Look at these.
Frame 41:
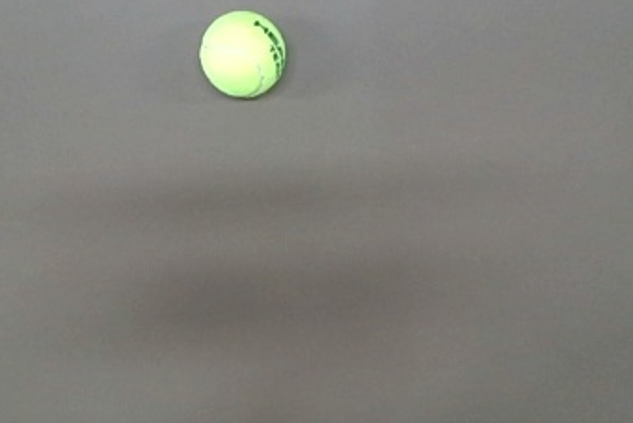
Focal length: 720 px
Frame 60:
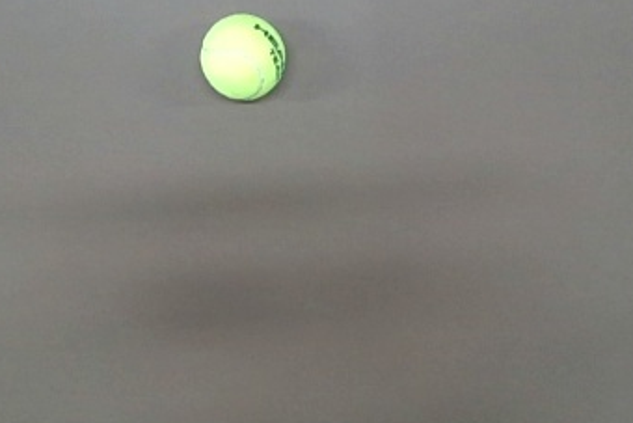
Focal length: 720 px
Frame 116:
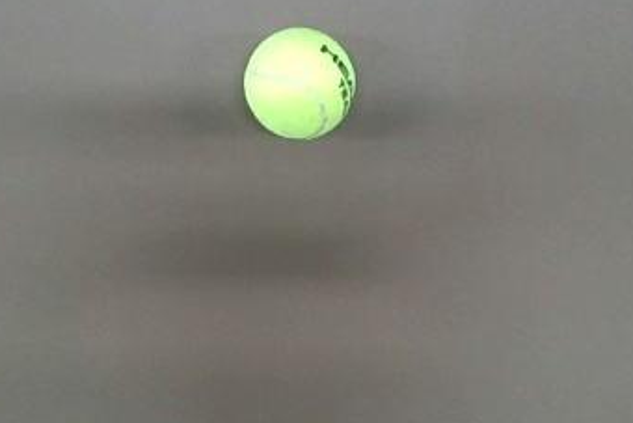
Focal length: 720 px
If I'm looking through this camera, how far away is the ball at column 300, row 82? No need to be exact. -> Approx. 41 centimeters.
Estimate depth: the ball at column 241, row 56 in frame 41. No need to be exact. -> Approx. 54 centimeters.
